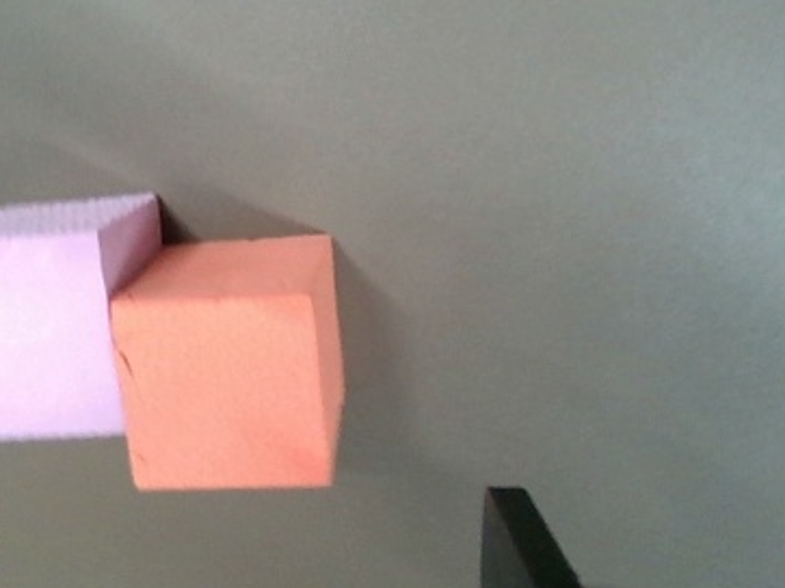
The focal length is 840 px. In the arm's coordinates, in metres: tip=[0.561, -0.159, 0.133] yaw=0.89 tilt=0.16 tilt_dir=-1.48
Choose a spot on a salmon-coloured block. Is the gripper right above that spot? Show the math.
Salmon-coloured block: pixel (228, 331)
Going straight down, the gripper lands at: (285, 376)
Gap right in the picture ≈ -0.016 m
Gap up in the picture ≈ 0.013 m
Picture right, in the arm's axes = (cos(yaw), sin(yaw)) = (cos(0.89), sin(0.89)) = (0.629, 0.777)
Picture up, in the arm's axes = (-sin(yaw), cos(yaw)) = (-0.777, 0.629)
Move = gap right * picture right + gap up * picture up = -0.016 * (0.629, 0.777) + 0.013 * (-0.777, 0.629) = (-0.020, -0.004) m
Goal = tip + move = (0.561, -0.159) + (-0.020, -0.004) = (0.541, -0.163) m
Length of the move = sqrt((-0.020)^2 + (-0.004)^2) = 0.02040 m
Lined up (within 0.02 m)? 0.02040 >= 0.02, so no
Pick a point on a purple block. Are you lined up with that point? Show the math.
Purple block: pixel (16, 279)
Going straight down, the gripper lands at: (285, 376)
Gap right in the picture ≈ -0.079 m
Gap up in the picture ≈ 0.026 m
Picture right, in the arm's axes = (cos(yaw), sin(yaw)) = (cos(0.89), sin(0.89)) = (0.629, 0.777)
Picture up, in the arm's axes = (-sin(yaw), cos(yaw)) = (-0.777, 0.629)
Move = gap right * picture right + gap up * picture up = -0.079 * (0.629, 0.777) + 0.026 * (-0.777, 0.629) = (-0.070, -0.045) m
Goal = tip + move = (0.561, -0.159) + (-0.070, -0.045) = (0.491, -0.204) m
Length of the move = sqrt((-0.070)^2 + (-0.045)^2) = 0.083 m
Lined up (within 0.02 m)? 0.083 >= 0.02, so no
